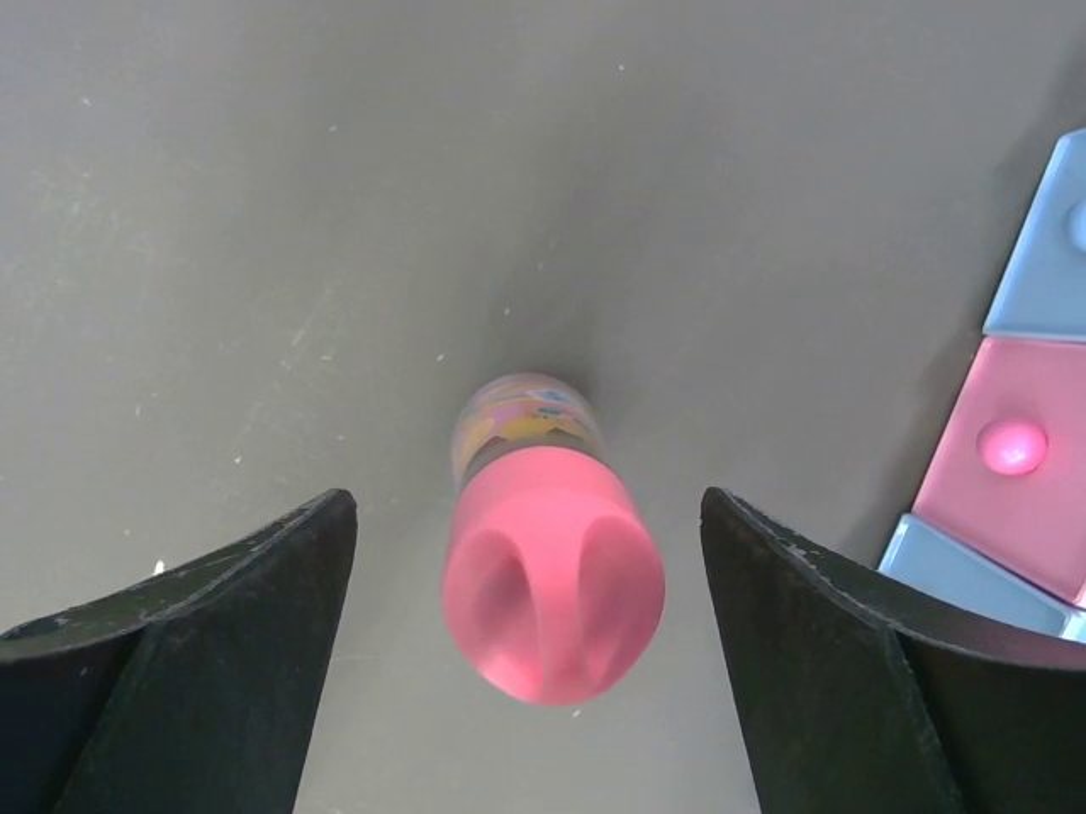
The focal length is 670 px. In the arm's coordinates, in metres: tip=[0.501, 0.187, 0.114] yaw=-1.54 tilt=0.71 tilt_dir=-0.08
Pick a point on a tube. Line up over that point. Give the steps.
Tube: pixel (547, 568)
Going straight down, the gripper lands at: (526, 502)
Offset right in the image: about 0.001 m
Offset up in the image: about 0.000 m
Image right, in the arm's axes = (cos(yaw), sin(yaw)) = (cos(-1.54), sin(-1.54)) = (0.031, -1.000)
Image up, in the arm's axes = (-sin(yaw), cos(yaw)) = (1.000, 0.031)
Move = offset right * image right + offset up * image up = 0.001 * (0.031, -1.000) + 0.000 * (1.000, 0.031) = (0.000, -0.001) m
New position = tip + move = (0.501, 0.187) + (0.000, -0.001) = (0.501, 0.186) m
Length of the move = sqrt(0.000^2 + (-0.001)^2) = 0.001 m
Already lined up (within 0.02 m)? 0.001 < 0.02, so yes
